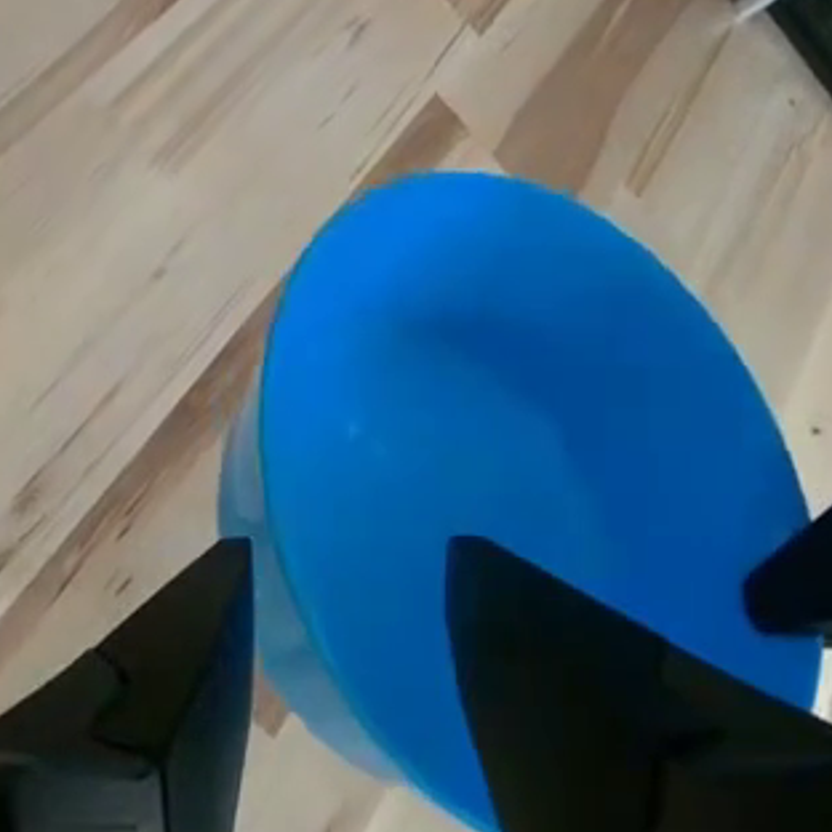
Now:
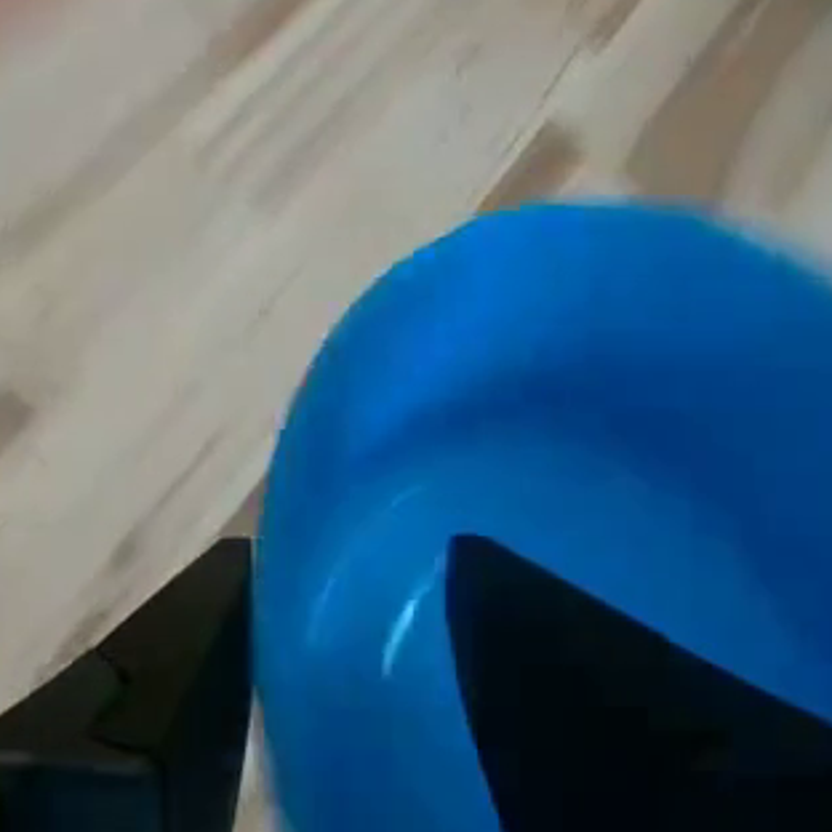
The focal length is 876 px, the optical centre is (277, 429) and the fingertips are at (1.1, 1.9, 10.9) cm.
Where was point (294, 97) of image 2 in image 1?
[197, 61]
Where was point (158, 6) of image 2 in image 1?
out of view
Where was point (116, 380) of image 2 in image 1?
[22, 331]
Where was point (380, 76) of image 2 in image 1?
[278, 45]
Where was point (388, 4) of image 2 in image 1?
out of view
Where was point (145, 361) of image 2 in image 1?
[50, 313]
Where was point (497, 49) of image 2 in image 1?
[385, 26]
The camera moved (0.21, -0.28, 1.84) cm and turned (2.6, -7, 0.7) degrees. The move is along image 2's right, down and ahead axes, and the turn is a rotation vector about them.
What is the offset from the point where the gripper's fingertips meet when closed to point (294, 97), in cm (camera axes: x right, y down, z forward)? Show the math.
Same point in image 1: (197, 61)
Lens distortion: small
Corrected for the turn = (197, 61) rotated by (-2.6, 7, -0.7) degrees = (301, 109)
Shift in y = 109 - 97 = 12 px
Pixels from centre = 109 - 429 = -320 px
Depth = (focal length * move down - pixels from centre * move ahead) / shift = (876 * (-0.28) - (-320) * 1.84) / 12 = (-245.28 - (-588.8)) / 12 = 343.52 / 12 = 28.6 cm
Right of the camera = (x - centre x) * depth / focal length = (294 - 277) * 28.6 / 876 = 0.6 cm
Down from the camera = (y - centre y) * depth / focal length = (97 - 429) * 28.6 / 876 = -10.8 cm
From the fingertips = (right, down, depth) - fingertips = (0.6, -10.8, 28.6) - (1.1, 1.9, 10.9) = (-0.5, -12.7, 17.7) cm
Between the fingers? no
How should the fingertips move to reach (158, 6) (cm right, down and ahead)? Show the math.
Same point in image 1: out of view, so can't triangulate
Depth by eye: about 26.7 cm
Right of the camera = (x - centre x) * depth / focal length = (158 - 277) * 26.7 / 876 = -3.6 cm
Down from the camera = (y - centre y) * depth / focal length = (6 - 429) * 26.7 / 876 = -12.9 cm
From the fingertips = (right, down, depth) - fingertips = (-3.6, -12.9, 26.7) - (1.1, 1.9, 10.9) = (-4.7, -14.8, 15.8) cm
Between the fingers? no
